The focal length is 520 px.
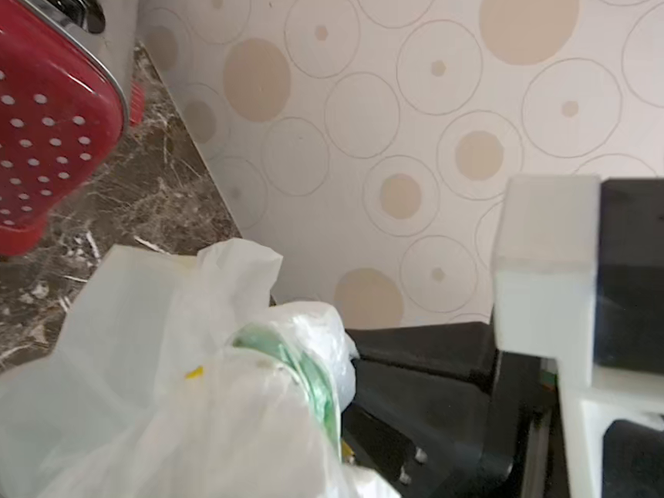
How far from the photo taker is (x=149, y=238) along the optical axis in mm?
562

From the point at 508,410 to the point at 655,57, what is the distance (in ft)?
1.821

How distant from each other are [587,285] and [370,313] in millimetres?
662

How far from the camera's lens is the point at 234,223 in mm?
708

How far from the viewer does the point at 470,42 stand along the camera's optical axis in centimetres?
61.9

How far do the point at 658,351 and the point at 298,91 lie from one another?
2.133 ft

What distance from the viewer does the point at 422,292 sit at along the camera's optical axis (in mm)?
720

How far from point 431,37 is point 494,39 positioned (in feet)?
0.244

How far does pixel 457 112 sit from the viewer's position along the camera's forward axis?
644mm

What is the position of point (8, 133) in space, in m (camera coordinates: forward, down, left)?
(0.311, -0.066, 0.197)

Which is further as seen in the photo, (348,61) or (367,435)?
(348,61)

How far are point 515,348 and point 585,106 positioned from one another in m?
0.571

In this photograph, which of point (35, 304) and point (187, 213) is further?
point (187, 213)

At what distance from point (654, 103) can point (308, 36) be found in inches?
16.41

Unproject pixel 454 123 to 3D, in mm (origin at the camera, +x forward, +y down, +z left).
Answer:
(649, -147, -153)

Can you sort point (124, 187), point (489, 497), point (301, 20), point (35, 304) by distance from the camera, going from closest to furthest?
point (489, 497) → point (35, 304) → point (124, 187) → point (301, 20)

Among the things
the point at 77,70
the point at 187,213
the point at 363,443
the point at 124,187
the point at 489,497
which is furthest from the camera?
the point at 187,213

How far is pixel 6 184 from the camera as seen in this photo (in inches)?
13.60

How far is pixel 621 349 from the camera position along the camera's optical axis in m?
0.103

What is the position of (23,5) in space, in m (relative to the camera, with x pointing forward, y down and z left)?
(0.270, -0.121, 0.164)

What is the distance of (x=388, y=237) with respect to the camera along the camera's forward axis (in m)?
0.715

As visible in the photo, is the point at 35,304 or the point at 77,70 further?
the point at 35,304

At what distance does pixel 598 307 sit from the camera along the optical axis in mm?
98
